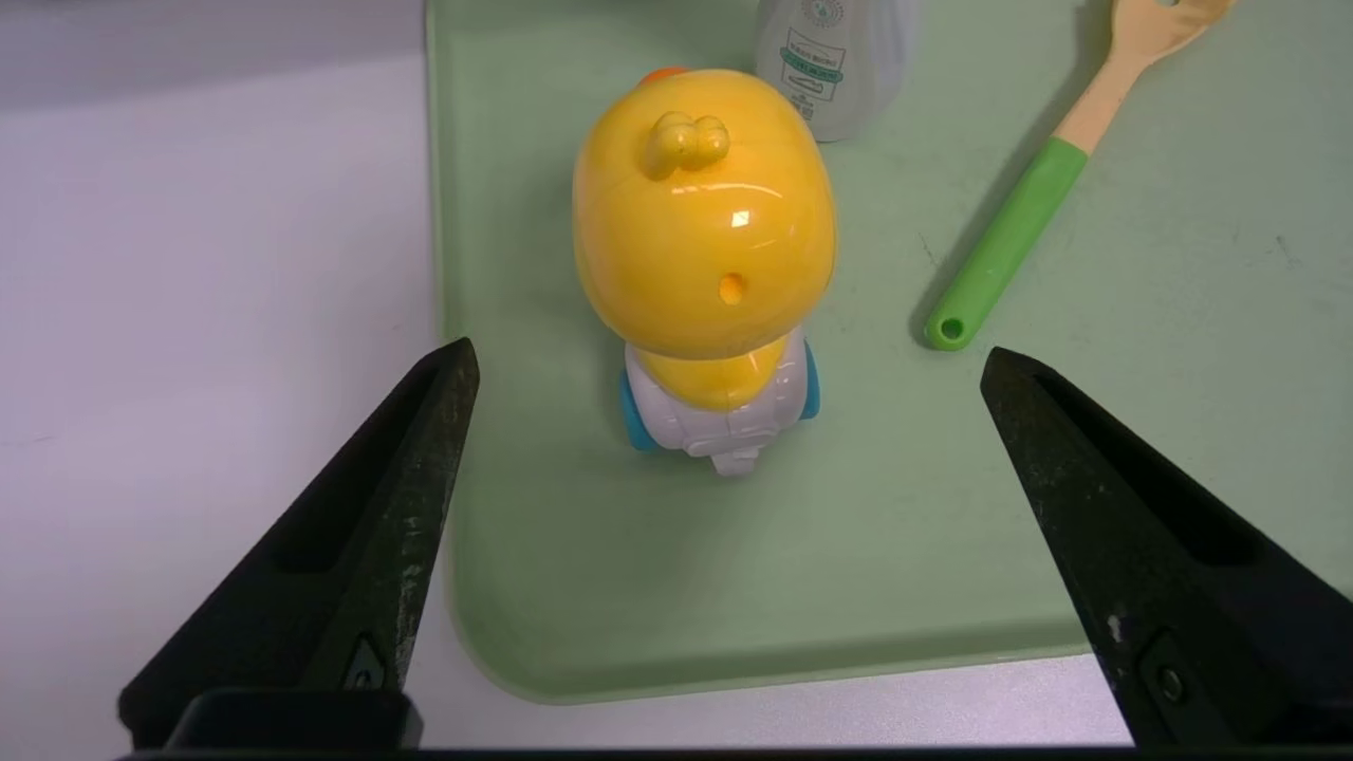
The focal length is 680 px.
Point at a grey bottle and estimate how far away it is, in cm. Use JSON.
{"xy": [835, 63], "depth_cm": 18.7}
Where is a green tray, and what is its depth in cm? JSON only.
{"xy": [846, 551], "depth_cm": 20.4}
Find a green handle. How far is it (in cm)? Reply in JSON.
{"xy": [1004, 243], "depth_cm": 20.8}
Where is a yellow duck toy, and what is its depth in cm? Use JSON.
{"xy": [703, 223], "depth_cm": 10.5}
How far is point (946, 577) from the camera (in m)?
0.201
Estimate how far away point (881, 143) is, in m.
0.230
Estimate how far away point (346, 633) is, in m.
0.071
